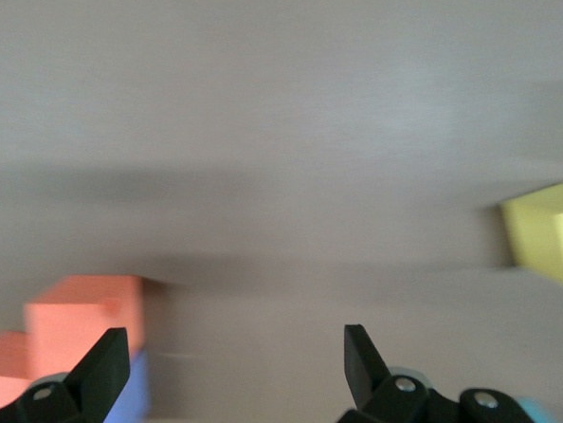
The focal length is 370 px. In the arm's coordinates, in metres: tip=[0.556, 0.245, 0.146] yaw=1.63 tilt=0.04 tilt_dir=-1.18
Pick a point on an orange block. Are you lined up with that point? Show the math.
Orange block: at (68, 316)
Where the gripper would land: (253, 245)
Offset right in the image ~ -0.127 m
Offset up in the image ~ -0.035 m
Image right, in the arm's axes = (cos(yaw), sin(yaw)) = (cos(1.63), sin(1.63)) = (-0.059, 0.998)
Image up, in the arm's axes = (-sin(yaw), cos(yaw)) = (-0.998, -0.059)
Move = offset right * image right + offset up * image up = -0.127 * (-0.059, 0.998) + (-0.035) * (-0.998, -0.059) = (0.042, -0.125) m
Goal = tip + move = (0.556, 0.245) + (0.042, -0.125) = (0.598, 0.120) m
Length of the move = sqrt(0.042**2 + (-0.125)**2) = 0.132 m
Lined up (within 0.02 m)? 0.132 >= 0.02, so no
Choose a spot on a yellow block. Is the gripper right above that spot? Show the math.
Yellow block: at (532, 214)
Where the gripper would land: (253, 245)
Offset right in the image ~ 0.221 m
Offset up in the image ~ 0.027 m
Image right, in the arm's axes = (cos(yaw), sin(yaw)) = (cos(1.63), sin(1.63)) = (-0.059, 0.998)
Image up, in the arm's axes = (-sin(yaw), cos(yaw)) = (-0.998, -0.059)
Move = offset right * image right + offset up * image up = 0.221 * (-0.059, 0.998) + 0.027 * (-0.998, -0.059) = (-0.040, 0.219) m
Goal = tip + move = (0.556, 0.245) + (-0.040, 0.219) = (0.516, 0.464) m
Length of the move = sqrt((-0.040)**2 + 0.219**2) = 0.223 m
Lined up (within 0.02 m)? 0.223 >= 0.02, so no
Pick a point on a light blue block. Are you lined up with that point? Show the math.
Light blue block: at (132, 406)
Where the gripper would land: (253, 245)
Offset right in the image ~ -0.104 m
Offset up in the image ~ -0.135 m
Image right, in the arm's axes = (cos(yaw), sin(yaw)) = (cos(1.63), sin(1.63)) = (-0.059, 0.998)
Image up, in the arm's axes = (-sin(yaw), cos(yaw)) = (-0.998, -0.059)
Move = offset right * image right + offset up * image up = -0.104 * (-0.059, 0.998) + (-0.135) * (-0.998, -0.059) = (0.141, -0.096) m
Goal = tip + move = (0.556, 0.245) + (0.141, -0.096) = (0.697, 0.149) m
Length of the move = sqrt(0.141**2 + (-0.096)**2) = 0.171 m
Lined up (within 0.02 m)? 0.171 >= 0.02, so no
